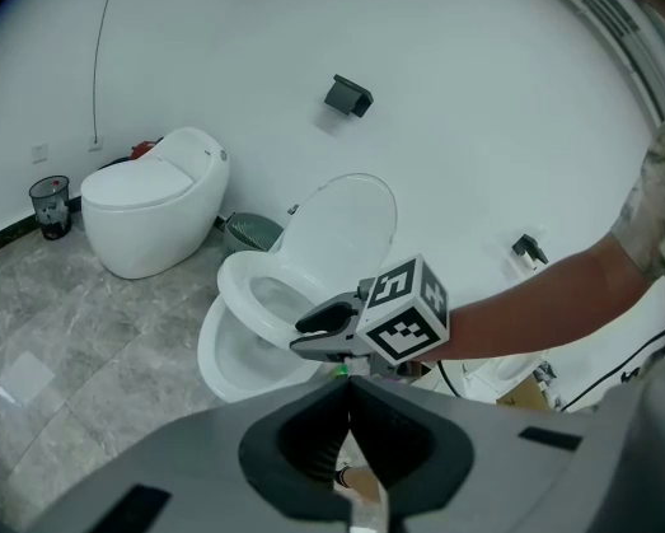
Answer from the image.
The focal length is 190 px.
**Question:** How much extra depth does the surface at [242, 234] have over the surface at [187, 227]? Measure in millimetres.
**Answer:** about 338mm

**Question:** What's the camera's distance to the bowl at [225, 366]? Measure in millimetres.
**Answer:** about 404mm

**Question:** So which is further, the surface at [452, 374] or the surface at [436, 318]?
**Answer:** the surface at [452, 374]

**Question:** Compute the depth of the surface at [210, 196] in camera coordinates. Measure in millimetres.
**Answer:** about 800mm

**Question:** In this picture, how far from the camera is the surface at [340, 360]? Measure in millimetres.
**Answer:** about 220mm

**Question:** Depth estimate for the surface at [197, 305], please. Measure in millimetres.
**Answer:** about 815mm

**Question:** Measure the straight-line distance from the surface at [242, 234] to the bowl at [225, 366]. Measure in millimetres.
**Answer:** about 880mm

